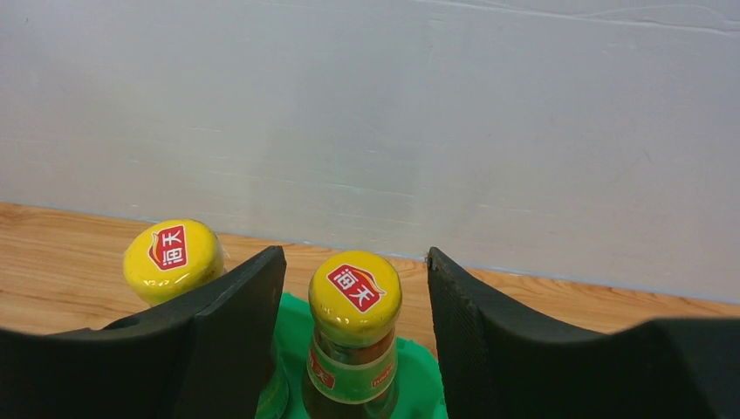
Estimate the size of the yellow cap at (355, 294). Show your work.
True size ≈ 3.3 cm
Edge pixels: (355, 250), (355, 346)
Size in the image = 346 - 250 = 96 px
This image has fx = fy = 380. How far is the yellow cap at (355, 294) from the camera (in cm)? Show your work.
Depth = focal length * true size / size in the image = 380 * 3.3 / 96 = 13.1 cm
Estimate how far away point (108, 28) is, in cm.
23.5
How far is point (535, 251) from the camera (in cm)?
34.1
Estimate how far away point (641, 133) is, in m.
0.241
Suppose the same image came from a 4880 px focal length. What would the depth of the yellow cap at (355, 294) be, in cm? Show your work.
Depth = focal length * true size / size in the image = 4880 * 3.3 / 96 = 167.8 cm
